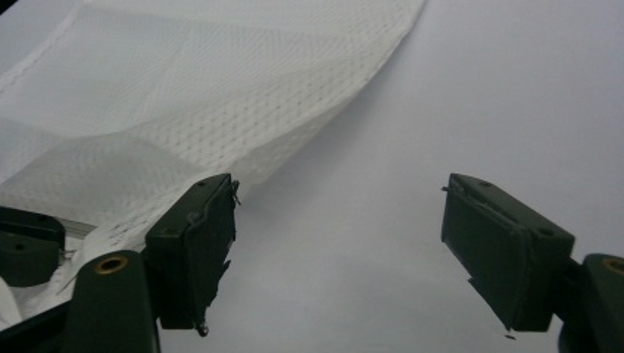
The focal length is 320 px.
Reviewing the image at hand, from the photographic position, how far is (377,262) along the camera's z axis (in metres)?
0.168

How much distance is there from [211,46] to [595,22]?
28.0cm

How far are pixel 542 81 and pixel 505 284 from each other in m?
0.175

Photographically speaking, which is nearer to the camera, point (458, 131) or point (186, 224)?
point (186, 224)

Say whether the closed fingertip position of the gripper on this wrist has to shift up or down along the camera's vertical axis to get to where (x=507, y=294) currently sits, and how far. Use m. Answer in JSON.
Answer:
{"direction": "down", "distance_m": 0.021}

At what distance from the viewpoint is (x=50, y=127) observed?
27.7 centimetres

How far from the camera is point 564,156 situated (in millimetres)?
171

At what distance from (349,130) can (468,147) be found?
0.072 metres

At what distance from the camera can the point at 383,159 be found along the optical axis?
0.194m

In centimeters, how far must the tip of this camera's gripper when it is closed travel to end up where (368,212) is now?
7.4

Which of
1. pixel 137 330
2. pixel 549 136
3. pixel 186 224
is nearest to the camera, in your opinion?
pixel 137 330

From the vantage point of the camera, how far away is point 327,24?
0.258 m

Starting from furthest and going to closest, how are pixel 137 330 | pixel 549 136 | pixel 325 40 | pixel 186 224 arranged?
pixel 325 40
pixel 549 136
pixel 186 224
pixel 137 330

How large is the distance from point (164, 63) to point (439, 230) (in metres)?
0.264

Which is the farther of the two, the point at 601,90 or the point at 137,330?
the point at 601,90

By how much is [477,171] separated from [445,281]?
2.56 inches

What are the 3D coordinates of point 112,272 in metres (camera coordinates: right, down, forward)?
(-0.042, 0.020, 0.067)

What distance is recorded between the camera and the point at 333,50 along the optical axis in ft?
0.798

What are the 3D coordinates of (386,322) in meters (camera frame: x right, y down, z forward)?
(0.036, 0.071, 0.155)

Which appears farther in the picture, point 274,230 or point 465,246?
point 274,230

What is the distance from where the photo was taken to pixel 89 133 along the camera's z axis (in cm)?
26.2

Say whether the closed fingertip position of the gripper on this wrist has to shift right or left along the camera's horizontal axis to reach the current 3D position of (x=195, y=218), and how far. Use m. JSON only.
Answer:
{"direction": "left", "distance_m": 0.037}

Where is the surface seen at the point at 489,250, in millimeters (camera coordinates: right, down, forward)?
(44, 18, 78)

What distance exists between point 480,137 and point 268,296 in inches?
5.96

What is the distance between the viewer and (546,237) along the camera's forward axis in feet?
0.212

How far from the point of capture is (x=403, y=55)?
227 millimetres

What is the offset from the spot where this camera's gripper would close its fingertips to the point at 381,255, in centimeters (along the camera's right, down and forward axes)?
(2.8, 3.5, 5.7)
